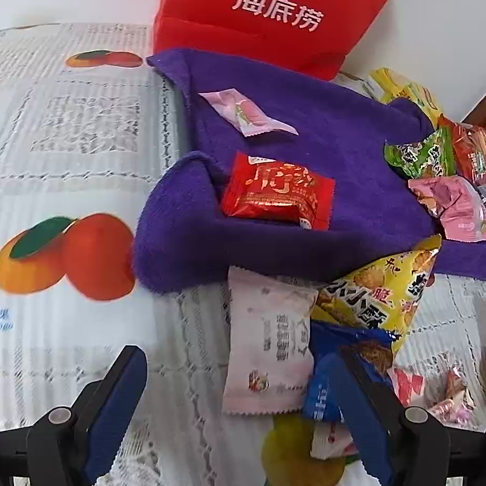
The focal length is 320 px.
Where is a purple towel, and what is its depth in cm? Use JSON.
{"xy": [187, 243], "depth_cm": 14.9}
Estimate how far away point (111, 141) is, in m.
0.20
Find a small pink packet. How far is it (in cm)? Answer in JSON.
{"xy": [271, 361], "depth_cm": 15.0}
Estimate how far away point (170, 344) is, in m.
0.15
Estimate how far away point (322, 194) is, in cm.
20.7
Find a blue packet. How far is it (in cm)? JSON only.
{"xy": [329, 340], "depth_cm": 17.2}
